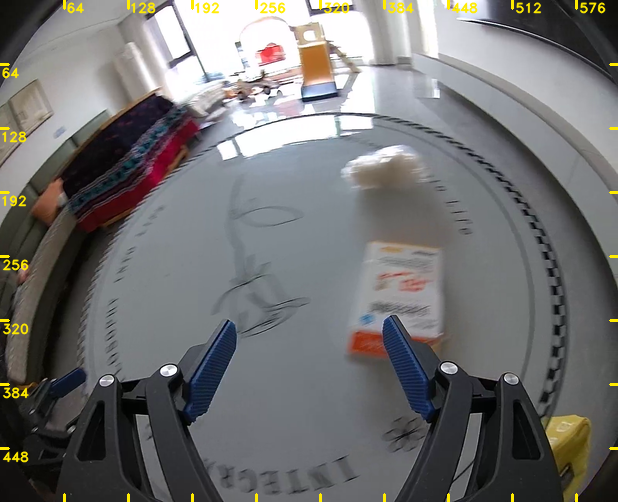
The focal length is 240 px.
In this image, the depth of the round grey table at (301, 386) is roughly 6.6 in.
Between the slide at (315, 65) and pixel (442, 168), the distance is 93.6 in.
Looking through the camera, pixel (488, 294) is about 6.7 in away.
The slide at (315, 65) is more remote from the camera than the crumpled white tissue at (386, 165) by 60.1 in.
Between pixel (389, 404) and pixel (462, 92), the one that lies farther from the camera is pixel (462, 92).
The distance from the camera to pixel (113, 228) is 49.4 in.
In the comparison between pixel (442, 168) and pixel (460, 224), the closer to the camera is pixel (460, 224).
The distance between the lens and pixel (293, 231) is 10.4 in.
